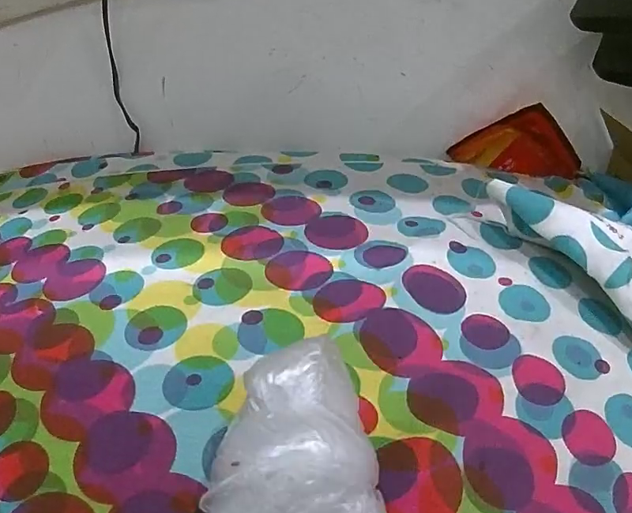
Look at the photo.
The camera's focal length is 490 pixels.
| distance from camera to point (400, 454) | 13.6 cm. |
| measured depth of point (300, 502) | 8.3 cm. |
| point (33, 367) distance from point (504, 286) | 20.1 cm. |
| farther object (point (595, 388) | point (504, 286)) | Point (504, 286). |
| direct distance point (580, 483)–point (227, 140) | 28.0 cm. |
